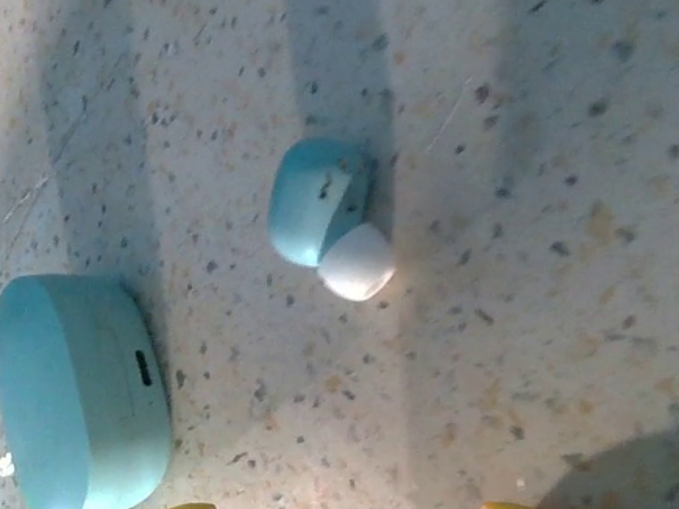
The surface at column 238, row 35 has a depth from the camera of 13 cm.
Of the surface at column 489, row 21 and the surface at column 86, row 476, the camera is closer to the surface at column 489, row 21.
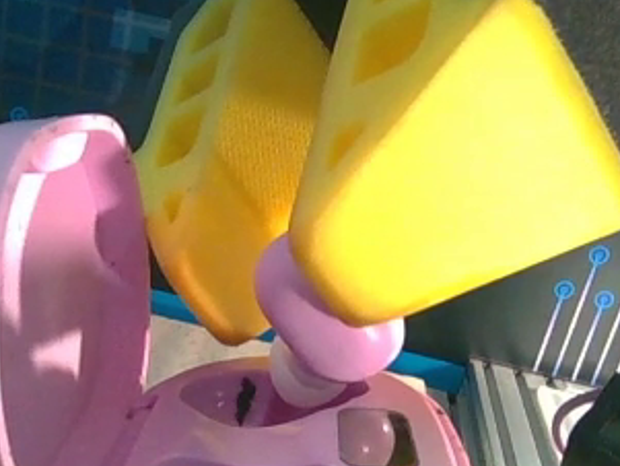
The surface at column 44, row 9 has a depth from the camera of 70 cm.
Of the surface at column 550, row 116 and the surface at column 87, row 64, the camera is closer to the surface at column 550, row 116.
